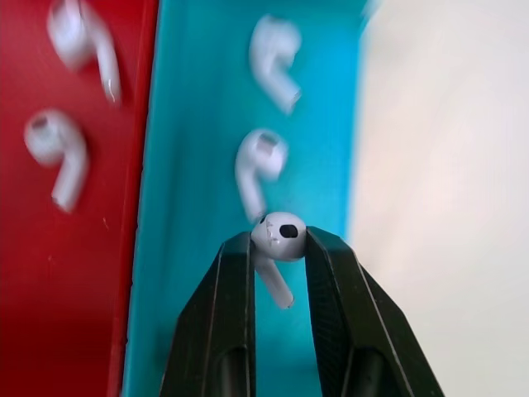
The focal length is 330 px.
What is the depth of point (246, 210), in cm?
13.8
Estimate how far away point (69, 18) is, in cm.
12.3
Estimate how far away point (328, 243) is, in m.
0.08
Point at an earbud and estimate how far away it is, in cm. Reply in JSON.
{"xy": [52, 136], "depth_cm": 12.6}
